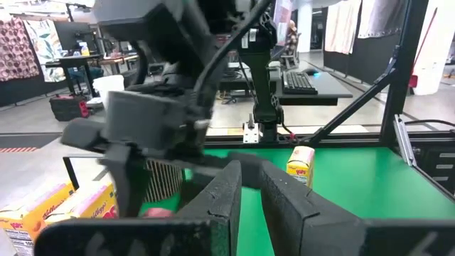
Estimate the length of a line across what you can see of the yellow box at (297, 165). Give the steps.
Actual size ≈ 4.8 cm
Edges: (286, 165), (313, 167)
Size in pixels = √((313 - 286)² + (167 - 165)²) = 27 px
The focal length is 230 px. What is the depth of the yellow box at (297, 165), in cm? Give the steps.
Depth = focal length · actual size / size in pixels = 230 · 4.8 / 27 = 40.9 cm
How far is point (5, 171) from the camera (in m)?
2.32
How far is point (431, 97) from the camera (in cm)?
368.1
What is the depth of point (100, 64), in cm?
375.7
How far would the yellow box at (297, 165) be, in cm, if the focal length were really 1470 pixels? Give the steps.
Depth = focal length · actual size / size in pixels = 1470 · 4.8 / 27 = 261.3 cm
